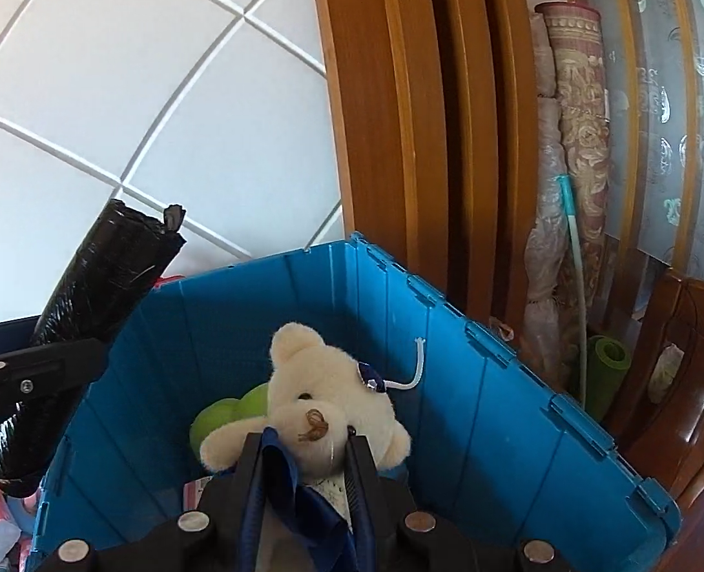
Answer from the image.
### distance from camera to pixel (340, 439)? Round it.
approx. 4 inches

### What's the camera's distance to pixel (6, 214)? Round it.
approx. 23 inches

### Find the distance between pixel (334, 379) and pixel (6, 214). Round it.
approx. 33 inches

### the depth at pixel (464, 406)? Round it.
approx. 15 inches

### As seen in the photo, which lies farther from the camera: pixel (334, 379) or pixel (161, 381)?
pixel (161, 381)

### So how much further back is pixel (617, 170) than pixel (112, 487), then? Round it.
approx. 29 inches

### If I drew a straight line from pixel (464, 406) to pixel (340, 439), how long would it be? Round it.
approx. 12 inches

